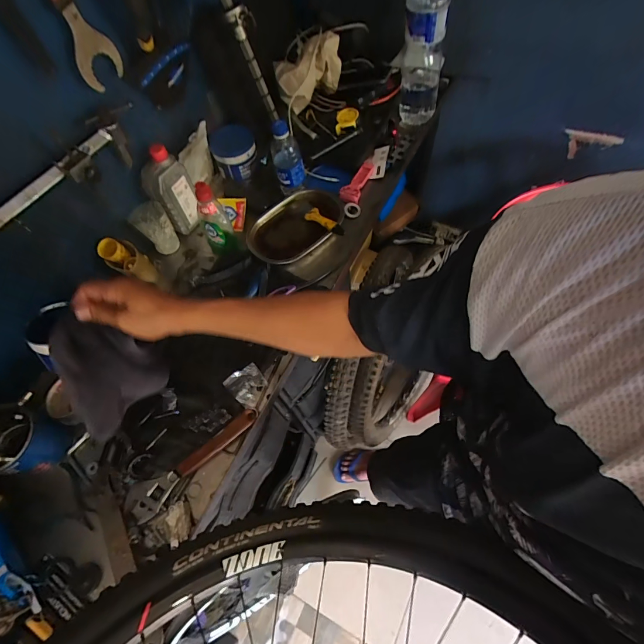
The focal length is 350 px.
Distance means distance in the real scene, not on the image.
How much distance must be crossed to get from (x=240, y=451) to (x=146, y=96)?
0.65 m

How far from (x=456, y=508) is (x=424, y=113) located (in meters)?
0.89

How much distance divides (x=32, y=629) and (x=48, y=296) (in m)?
0.48

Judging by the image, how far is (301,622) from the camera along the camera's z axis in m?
1.12

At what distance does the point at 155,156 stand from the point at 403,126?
0.59 meters

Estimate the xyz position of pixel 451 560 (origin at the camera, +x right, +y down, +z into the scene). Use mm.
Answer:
(154, 284, 413)

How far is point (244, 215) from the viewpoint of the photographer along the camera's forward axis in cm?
79.5

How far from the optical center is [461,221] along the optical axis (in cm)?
134.9

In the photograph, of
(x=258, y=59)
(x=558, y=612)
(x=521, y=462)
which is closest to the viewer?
(x=521, y=462)

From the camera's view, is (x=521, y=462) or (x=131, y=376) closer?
(x=521, y=462)

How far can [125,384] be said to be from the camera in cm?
46.2

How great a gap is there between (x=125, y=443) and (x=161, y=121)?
1.983ft

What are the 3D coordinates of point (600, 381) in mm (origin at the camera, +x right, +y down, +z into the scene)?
(164, 35, 205)

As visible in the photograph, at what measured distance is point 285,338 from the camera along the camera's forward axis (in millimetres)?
448

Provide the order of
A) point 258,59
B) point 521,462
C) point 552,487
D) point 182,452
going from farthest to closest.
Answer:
point 258,59
point 182,452
point 521,462
point 552,487

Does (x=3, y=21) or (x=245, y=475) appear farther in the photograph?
(x=245, y=475)

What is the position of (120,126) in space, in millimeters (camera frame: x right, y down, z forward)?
(-343, -333, 593)

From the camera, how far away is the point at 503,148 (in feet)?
3.67

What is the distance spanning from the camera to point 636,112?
0.85m

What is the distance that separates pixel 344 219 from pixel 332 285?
6.69 inches

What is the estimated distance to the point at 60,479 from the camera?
0.57 m

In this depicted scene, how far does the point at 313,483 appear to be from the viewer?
144.4 centimetres

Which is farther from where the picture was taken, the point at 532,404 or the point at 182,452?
the point at 182,452
